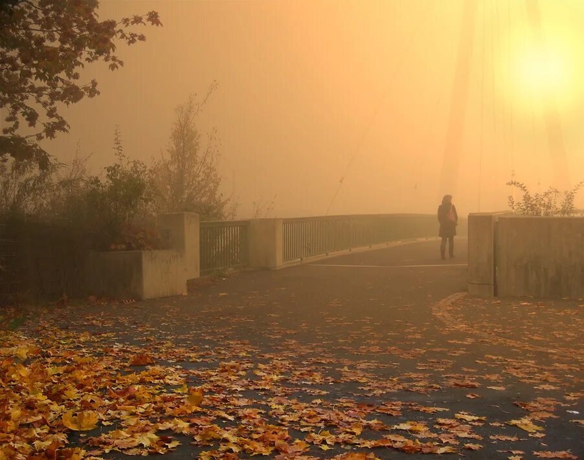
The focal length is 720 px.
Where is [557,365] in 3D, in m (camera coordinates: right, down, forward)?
(3.15, 1.60, 8.51)

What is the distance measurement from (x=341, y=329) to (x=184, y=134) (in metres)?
16.5

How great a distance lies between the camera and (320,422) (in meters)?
6.04

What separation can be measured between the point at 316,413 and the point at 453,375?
2226mm

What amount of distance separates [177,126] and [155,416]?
21.1 m

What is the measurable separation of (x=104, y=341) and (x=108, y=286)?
4811 millimetres

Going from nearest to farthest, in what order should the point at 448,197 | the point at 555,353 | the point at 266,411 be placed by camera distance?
the point at 266,411 < the point at 555,353 < the point at 448,197

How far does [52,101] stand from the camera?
15.9 m

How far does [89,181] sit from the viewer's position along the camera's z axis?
16625mm

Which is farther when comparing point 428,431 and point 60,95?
point 60,95

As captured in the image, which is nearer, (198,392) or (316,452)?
(316,452)

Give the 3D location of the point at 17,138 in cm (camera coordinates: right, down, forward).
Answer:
(-560, -188, 1467)

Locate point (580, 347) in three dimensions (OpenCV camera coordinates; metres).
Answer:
(3.86, 1.57, 9.61)

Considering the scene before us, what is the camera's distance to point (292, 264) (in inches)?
890

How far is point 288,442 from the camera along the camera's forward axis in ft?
18.0

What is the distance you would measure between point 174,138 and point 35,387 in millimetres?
20065

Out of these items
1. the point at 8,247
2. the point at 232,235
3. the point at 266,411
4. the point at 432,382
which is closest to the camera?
the point at 266,411

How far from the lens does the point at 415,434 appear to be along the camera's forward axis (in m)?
5.71

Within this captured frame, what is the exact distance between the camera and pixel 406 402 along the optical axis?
22.2 ft

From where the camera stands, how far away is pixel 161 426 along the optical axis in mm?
5828

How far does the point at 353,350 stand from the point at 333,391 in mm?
2288

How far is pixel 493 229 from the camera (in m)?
14.7
